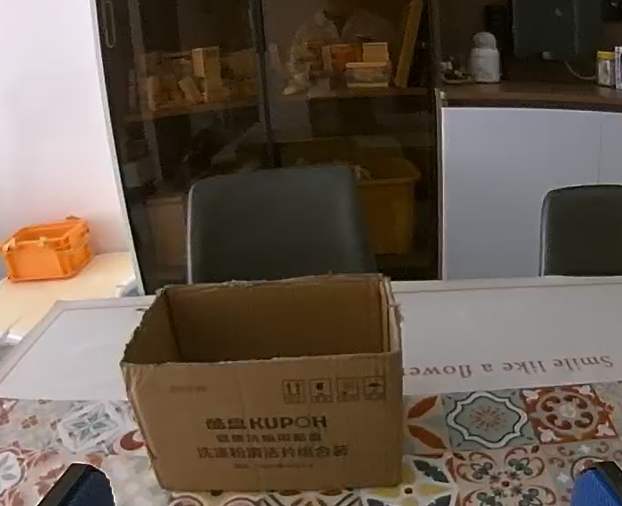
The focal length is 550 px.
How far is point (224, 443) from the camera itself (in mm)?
454

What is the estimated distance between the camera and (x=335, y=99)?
1385mm

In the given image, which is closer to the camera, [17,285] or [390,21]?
[390,21]

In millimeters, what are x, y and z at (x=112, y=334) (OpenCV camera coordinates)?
(-307, 120, 807)

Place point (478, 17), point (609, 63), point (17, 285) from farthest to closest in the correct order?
1. point (17, 285)
2. point (478, 17)
3. point (609, 63)

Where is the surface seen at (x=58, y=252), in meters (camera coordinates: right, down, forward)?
(-0.822, -0.018, 1.669)

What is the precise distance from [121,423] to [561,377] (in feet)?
1.723

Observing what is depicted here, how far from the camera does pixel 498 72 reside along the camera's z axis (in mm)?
1378

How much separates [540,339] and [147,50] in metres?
1.185

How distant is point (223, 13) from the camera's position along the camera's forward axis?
129.5cm

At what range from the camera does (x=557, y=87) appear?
129.0cm

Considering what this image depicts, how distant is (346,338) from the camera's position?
22.46 inches

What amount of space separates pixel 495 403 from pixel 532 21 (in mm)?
1260

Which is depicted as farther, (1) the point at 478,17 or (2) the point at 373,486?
(1) the point at 478,17

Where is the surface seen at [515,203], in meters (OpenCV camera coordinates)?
(0.483, -0.124, 1.252)

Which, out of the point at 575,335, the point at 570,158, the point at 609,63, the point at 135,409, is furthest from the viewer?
the point at 609,63

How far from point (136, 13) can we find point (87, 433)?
1118mm

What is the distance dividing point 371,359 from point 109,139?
47.56 inches

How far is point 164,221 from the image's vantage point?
1532 millimetres

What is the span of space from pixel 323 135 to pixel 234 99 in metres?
0.252

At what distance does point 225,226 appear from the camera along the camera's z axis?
119.0cm

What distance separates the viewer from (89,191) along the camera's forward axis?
1.830 meters

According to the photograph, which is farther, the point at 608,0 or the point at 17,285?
the point at 17,285
